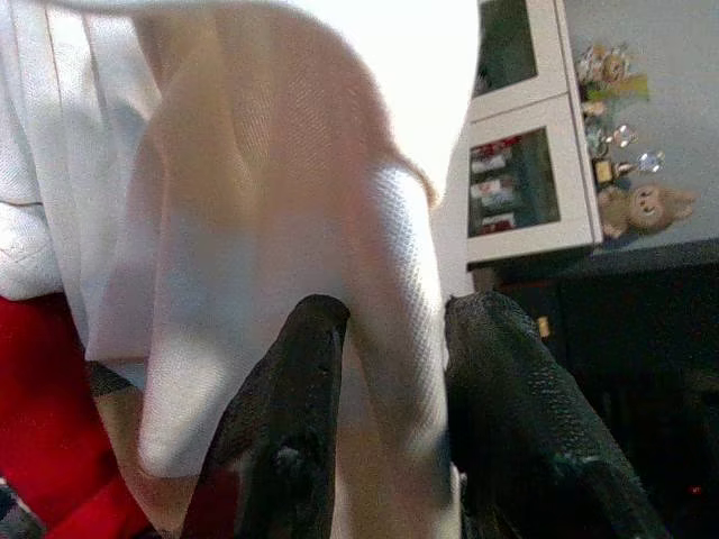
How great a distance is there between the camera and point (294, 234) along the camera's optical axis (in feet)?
0.35

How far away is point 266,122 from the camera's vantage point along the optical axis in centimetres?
10.1

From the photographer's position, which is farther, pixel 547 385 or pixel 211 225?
pixel 211 225

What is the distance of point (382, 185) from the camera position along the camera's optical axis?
73mm

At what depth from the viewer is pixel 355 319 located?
0.294 feet

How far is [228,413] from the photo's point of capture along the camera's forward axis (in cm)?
6.8

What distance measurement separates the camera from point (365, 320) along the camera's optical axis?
86mm

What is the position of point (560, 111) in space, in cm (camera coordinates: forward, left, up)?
(108.7, -48.5, 37.1)

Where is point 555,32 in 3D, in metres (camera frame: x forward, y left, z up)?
(1.093, -0.477, 0.568)

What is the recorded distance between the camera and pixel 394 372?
0.08m

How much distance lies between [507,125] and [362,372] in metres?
1.18

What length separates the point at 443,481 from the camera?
0.08 metres

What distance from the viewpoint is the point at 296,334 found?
0.249 ft

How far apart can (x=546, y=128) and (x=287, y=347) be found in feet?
3.87

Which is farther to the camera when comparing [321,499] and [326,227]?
[326,227]

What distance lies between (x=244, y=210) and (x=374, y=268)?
0.169 ft

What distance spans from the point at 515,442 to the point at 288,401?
0.103 feet

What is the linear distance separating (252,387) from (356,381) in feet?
0.10

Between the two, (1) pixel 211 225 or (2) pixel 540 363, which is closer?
(2) pixel 540 363

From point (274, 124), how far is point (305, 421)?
0.215 ft

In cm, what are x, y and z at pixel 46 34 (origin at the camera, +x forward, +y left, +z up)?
(17.3, 12.0, 8.9)
